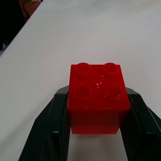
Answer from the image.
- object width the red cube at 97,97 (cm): 3
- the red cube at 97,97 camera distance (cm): 7
